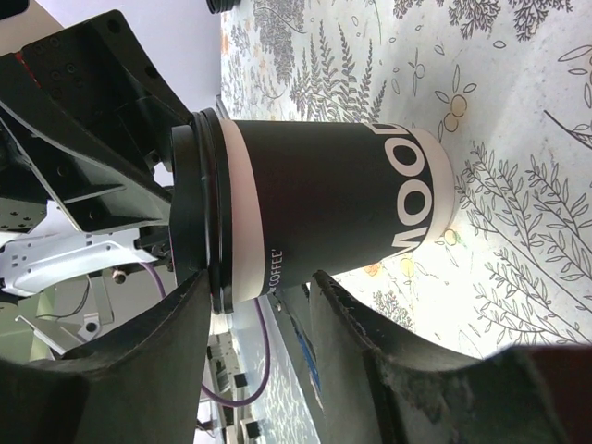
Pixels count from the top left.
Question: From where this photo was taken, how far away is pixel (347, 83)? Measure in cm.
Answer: 26.4 cm

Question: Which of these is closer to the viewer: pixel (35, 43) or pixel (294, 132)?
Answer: pixel (294, 132)

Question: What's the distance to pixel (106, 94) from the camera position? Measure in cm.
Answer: 21.9 cm

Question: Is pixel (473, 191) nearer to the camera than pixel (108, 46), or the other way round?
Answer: pixel (473, 191)

